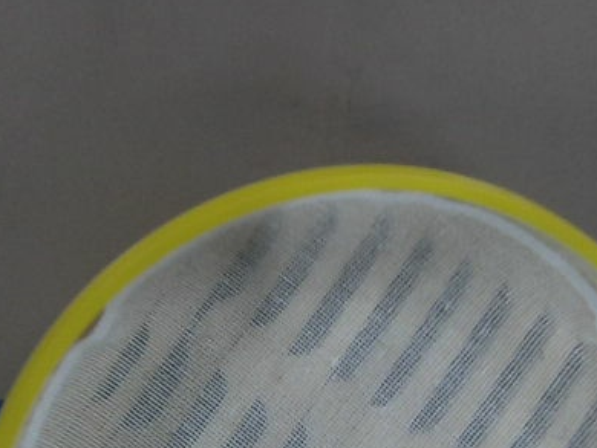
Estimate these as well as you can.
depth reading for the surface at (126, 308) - 218 millimeters.
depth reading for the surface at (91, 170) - 249 millimeters.
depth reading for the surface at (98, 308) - 189 millimeters.
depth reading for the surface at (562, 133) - 267 millimeters.
